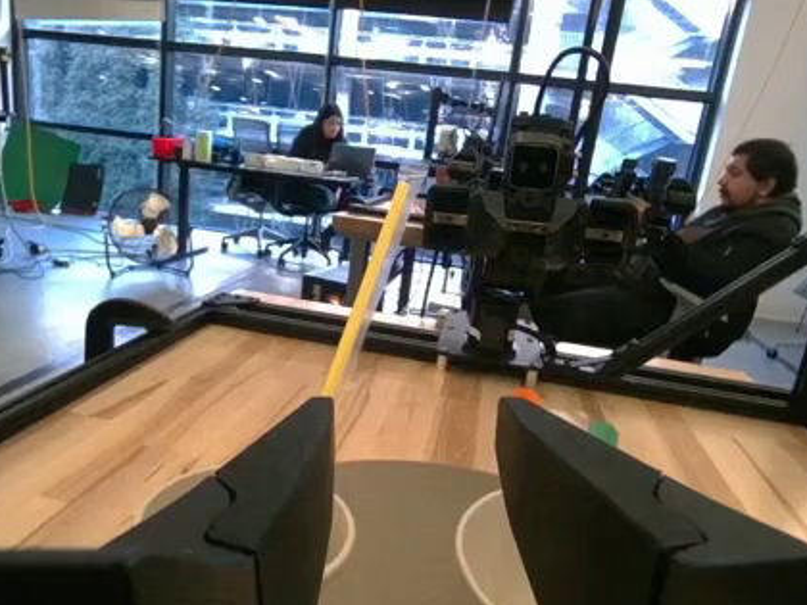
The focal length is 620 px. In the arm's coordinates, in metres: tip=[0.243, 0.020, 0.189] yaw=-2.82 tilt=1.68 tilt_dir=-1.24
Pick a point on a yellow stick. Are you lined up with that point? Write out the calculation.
Yellow stick: at (373, 267)
Going straight down, the gripper lands: below the picture
Gap right in the picture ~ -0.005 m
Gap up in the picture ~ 0.208 m
Picture right, in the arm's axes = (cos(yaw), sin(yaw)) = (cos(-2.82), sin(-2.82)) = (-0.949, -0.316)
Picture up, in the arm's axes = (-sin(yaw), cos(yaw)) = (0.316, -0.949)
Move = gap right * picture right + gap up * picture up = -0.005 * (-0.949, -0.316) + 0.208 * (0.316, -0.949) = (0.070, -0.196) m
Target = tip + move = (0.243, 0.020) + (0.070, -0.196) = (0.313, -0.176) m
Length of the move = sqrt(0.070**2 + (-0.196)**2) = 0.208 m
Lined up (within 0.02 m)? 0.208 >= 0.02, so no
